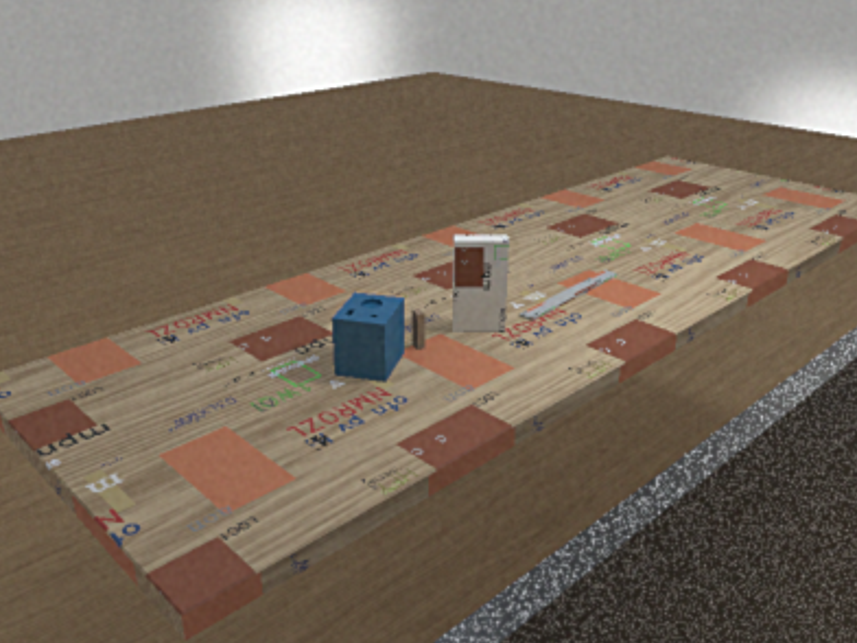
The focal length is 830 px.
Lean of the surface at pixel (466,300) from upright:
0 degrees
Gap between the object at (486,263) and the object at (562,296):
4 centimeters
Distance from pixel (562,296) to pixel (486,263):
19 centimeters
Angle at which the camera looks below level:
25 degrees
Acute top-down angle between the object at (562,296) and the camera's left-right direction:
48 degrees
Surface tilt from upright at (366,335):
0 degrees
